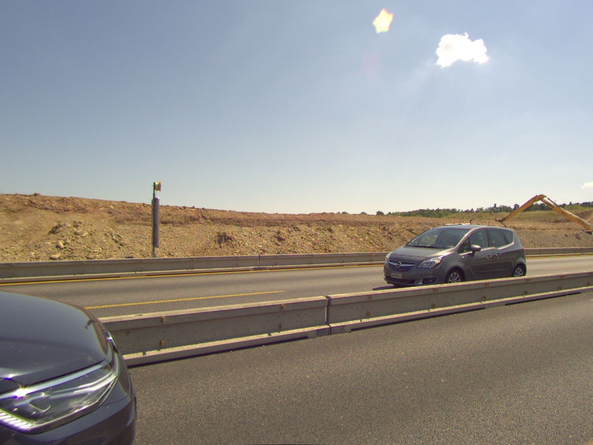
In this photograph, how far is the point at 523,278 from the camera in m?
7.93

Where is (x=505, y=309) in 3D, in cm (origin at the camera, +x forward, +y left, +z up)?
(673, -380, -152)

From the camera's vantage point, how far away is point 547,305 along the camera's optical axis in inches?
285

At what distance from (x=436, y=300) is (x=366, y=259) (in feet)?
28.2

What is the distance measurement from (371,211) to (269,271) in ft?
168

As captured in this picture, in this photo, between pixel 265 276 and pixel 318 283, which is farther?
pixel 265 276

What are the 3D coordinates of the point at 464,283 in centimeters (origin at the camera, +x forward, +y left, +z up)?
(684, -313, -109)

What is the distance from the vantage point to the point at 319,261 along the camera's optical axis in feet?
45.4

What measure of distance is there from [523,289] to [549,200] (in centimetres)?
7123

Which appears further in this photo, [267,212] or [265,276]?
[267,212]

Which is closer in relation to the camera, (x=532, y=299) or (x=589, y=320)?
(x=589, y=320)

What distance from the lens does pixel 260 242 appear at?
1913 cm

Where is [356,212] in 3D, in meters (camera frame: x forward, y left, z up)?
(54.53, -8.92, 1.46)

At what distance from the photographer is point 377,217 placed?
181ft

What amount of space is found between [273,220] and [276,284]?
3596 centimetres

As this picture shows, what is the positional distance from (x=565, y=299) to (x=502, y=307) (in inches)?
78.5

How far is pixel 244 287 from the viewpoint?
868 centimetres

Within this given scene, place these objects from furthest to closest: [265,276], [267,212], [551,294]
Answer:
1. [267,212]
2. [265,276]
3. [551,294]

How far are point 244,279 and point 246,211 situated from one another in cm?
3468

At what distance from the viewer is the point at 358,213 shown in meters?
54.4

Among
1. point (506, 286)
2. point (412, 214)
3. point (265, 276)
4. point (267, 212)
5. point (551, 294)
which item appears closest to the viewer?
point (506, 286)

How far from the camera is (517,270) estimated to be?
9724 mm

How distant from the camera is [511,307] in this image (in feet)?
22.4
